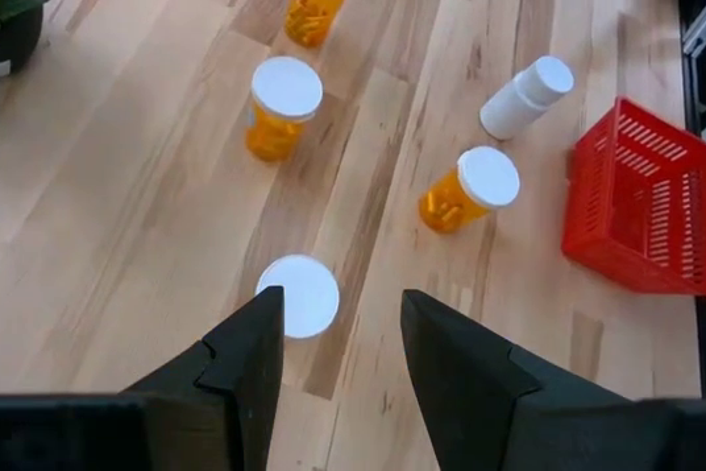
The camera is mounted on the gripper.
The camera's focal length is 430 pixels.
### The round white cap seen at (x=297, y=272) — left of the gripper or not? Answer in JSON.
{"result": true}

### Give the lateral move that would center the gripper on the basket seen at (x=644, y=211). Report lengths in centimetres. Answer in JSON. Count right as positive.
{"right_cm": 31.2}

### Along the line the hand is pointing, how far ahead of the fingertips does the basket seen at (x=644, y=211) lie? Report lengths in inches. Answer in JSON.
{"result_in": 11.6}

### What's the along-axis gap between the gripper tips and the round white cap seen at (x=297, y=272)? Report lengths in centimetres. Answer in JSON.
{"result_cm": 11.5}

